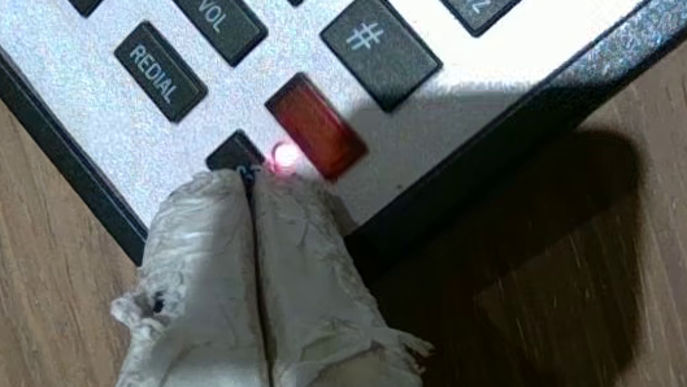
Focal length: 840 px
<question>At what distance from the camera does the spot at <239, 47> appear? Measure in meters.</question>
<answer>0.123 m or so.</answer>
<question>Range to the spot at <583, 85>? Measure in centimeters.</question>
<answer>Somewhere near 11.8 cm.</answer>
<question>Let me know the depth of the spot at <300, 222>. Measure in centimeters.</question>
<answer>Around 10.6 cm.</answer>
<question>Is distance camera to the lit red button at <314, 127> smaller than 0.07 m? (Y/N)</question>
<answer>N</answer>
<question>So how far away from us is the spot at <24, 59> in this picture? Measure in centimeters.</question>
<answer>Somewhere near 13.1 cm.</answer>
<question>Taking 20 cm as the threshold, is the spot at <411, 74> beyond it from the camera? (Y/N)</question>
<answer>N</answer>
